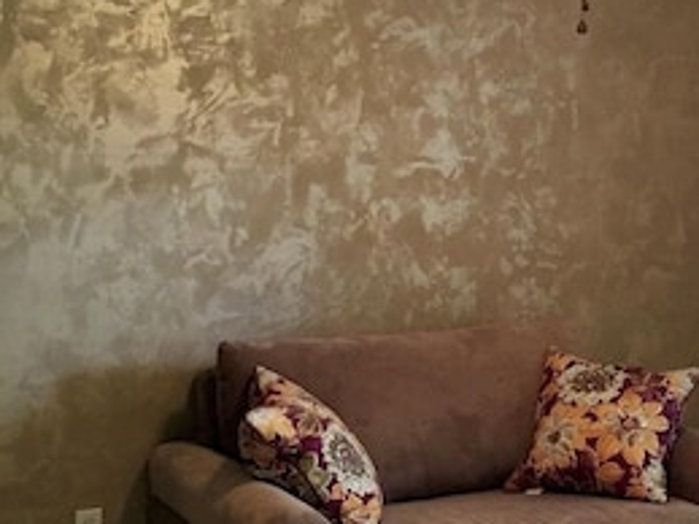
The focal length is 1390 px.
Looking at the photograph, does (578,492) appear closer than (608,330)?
Yes

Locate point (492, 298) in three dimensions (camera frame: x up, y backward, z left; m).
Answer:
(-0.12, -4.74, -0.49)

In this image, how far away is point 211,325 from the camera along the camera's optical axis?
435 centimetres

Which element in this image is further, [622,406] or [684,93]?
[684,93]

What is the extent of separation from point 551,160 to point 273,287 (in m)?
1.09

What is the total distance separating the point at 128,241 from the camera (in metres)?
4.24

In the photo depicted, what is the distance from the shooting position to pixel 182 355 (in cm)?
432

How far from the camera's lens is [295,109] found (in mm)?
4398

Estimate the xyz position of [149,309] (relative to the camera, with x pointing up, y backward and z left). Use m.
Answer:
(-0.14, -4.28, 0.59)

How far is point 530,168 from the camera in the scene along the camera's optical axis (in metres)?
4.77

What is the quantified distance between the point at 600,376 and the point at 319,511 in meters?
1.05

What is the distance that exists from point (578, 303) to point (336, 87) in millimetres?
1193

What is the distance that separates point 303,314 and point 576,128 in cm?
119

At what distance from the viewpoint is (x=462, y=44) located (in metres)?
4.62

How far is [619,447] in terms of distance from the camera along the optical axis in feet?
12.9

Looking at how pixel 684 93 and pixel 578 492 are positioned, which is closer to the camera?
pixel 578 492

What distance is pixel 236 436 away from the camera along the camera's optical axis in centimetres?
400

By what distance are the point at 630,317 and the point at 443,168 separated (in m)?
0.93

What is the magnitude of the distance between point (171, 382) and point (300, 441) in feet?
2.78

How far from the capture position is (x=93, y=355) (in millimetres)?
4224

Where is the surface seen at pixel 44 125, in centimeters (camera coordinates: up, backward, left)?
(40, -412, 87)
